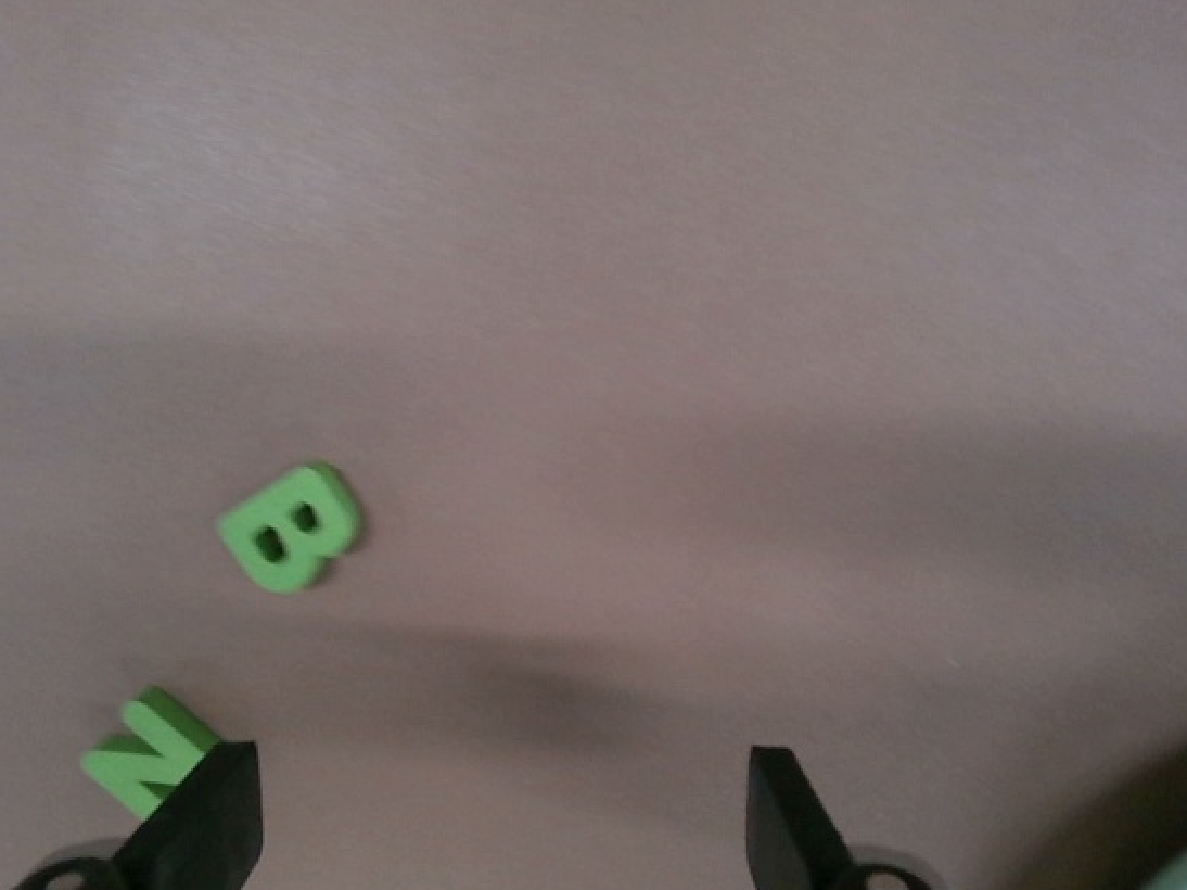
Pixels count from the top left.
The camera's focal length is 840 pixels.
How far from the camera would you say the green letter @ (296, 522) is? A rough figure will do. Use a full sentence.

In this image, the depth of the green letter @ (296, 522) is roughly 21cm.

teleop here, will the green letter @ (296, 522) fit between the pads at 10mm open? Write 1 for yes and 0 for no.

0

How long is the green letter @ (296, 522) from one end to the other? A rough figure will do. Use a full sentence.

The actual length of the green letter @ (296, 522) is close to 3cm.

